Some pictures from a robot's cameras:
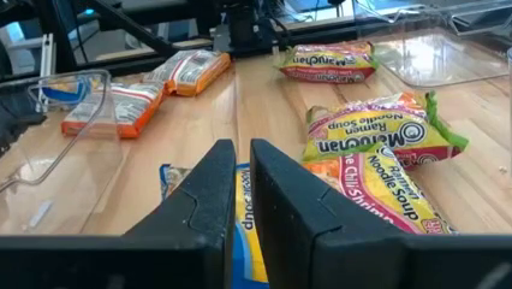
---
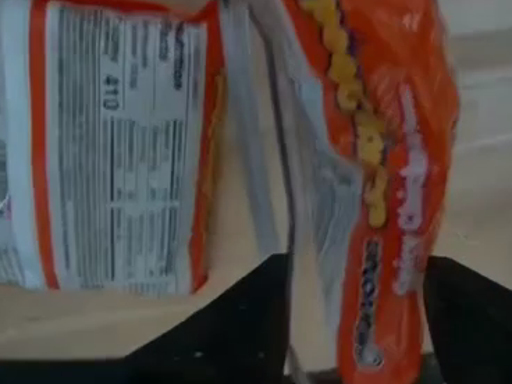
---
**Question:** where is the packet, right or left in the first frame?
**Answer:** Right.

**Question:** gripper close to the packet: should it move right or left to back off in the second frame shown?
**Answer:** Right.

